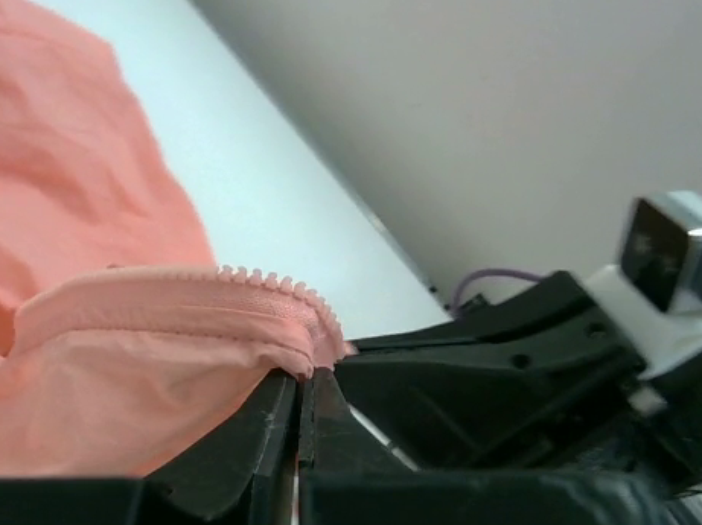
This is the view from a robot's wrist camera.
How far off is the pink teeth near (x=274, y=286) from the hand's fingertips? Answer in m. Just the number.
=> 0.028
